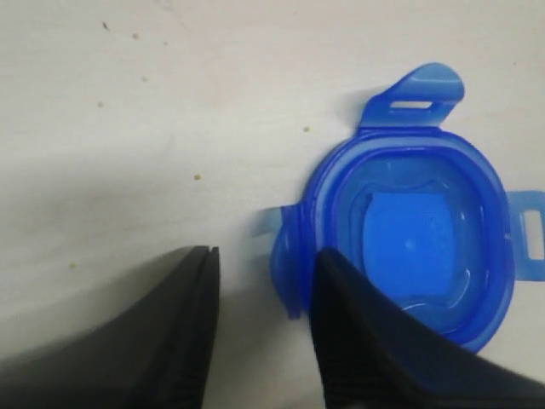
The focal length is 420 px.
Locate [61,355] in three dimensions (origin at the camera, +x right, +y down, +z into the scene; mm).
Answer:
(-31, 25, 62)

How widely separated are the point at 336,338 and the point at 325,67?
0.10 metres

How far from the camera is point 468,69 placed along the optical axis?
0.554ft

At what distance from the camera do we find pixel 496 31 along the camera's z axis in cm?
17.6

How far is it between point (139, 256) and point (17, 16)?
0.253 ft

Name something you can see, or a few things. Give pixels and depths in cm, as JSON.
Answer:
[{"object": "blue lid", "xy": [408, 231], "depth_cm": 14.3}]

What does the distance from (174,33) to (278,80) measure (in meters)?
0.04

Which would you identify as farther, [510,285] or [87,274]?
[510,285]

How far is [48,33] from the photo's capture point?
0.12 meters

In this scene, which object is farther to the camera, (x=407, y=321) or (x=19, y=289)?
(x=19, y=289)

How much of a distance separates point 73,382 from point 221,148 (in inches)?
3.57

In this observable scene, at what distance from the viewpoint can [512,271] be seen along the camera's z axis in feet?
0.49

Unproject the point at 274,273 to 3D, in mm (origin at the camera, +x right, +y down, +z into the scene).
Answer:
(1, 27, 127)

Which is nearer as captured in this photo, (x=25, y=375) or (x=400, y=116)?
(x=25, y=375)

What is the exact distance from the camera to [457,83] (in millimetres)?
136

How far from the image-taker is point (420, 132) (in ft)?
0.48

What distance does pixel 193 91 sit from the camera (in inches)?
5.30

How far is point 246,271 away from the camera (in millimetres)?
133
